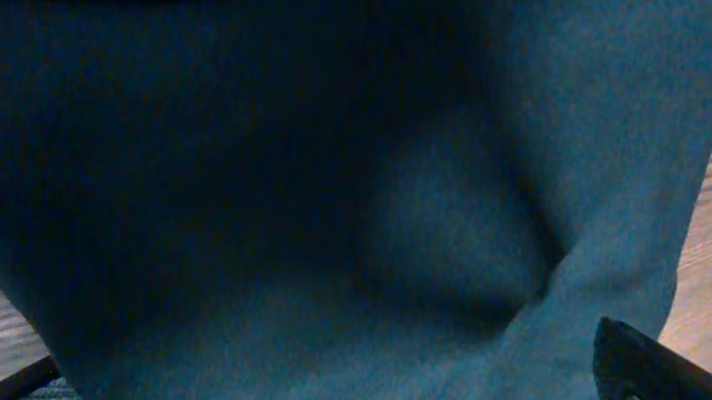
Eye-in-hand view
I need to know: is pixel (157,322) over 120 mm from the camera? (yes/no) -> no
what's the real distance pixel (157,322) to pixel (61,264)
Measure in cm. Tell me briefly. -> A straight line from pixel (157,322) to pixel (61,264) would be 2.3 cm long.
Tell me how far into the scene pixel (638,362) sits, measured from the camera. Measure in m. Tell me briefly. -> The depth of pixel (638,362) is 0.076 m.
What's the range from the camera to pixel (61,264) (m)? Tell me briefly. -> The depth of pixel (61,264) is 0.085 m.
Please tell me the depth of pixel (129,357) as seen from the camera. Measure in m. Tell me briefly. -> Pixel (129,357) has a depth from the camera of 0.088 m.
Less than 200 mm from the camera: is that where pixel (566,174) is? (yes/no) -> yes
